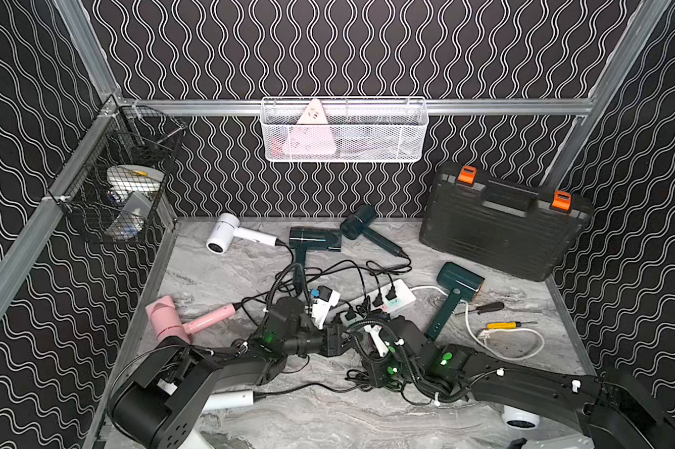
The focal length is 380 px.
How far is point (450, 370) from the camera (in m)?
0.60
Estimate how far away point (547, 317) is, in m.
1.01
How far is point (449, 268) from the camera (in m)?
1.03
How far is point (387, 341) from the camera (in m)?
0.65
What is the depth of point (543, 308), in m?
1.03
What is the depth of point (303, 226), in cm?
122.0
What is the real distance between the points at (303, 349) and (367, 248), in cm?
47.8
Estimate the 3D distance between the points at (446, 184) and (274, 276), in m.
0.53
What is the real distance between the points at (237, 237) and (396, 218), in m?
0.52
